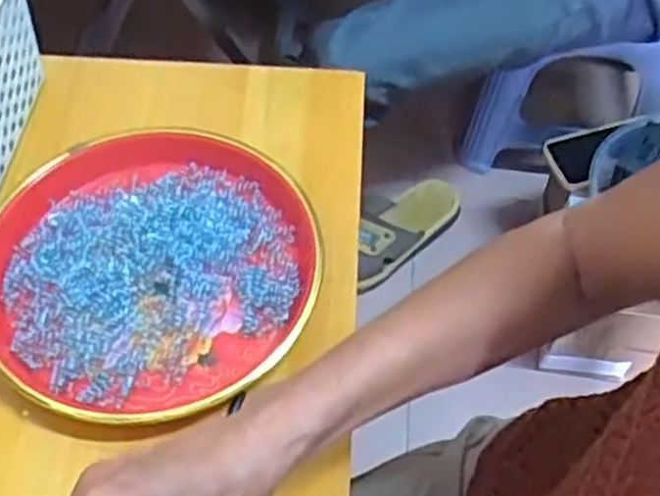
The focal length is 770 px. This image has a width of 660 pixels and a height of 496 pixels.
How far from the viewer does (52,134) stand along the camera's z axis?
629 millimetres

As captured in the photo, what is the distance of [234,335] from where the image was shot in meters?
0.506

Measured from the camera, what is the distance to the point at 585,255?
1.214 feet

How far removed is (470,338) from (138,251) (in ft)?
0.802

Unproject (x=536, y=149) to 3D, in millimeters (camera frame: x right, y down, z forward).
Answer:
(323, -154, 1212)

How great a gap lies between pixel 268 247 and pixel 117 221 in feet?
0.347

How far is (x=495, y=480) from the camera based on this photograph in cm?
47.4

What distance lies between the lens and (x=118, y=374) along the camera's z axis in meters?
0.487

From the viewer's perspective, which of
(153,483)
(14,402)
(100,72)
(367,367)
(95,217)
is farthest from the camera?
(100,72)

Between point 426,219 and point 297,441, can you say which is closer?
point 297,441

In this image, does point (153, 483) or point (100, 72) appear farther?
point (100, 72)

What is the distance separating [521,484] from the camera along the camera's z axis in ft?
1.462

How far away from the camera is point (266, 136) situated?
60.3 cm

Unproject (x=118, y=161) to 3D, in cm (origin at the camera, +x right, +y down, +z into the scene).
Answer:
(-15.3, -6.2, 56.9)

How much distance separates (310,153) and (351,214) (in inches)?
2.66

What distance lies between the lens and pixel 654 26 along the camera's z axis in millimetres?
977

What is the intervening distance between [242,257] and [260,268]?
0.049 feet

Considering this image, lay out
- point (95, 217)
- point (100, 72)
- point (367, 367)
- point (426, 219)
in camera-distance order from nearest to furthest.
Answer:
point (367, 367)
point (95, 217)
point (100, 72)
point (426, 219)

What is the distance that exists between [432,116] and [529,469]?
801 mm

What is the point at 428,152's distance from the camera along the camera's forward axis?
1226mm

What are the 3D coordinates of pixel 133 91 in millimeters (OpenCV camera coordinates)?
(-158, -126, 637)

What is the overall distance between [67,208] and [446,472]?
12.77 inches

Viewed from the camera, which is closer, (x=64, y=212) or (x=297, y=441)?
(x=297, y=441)
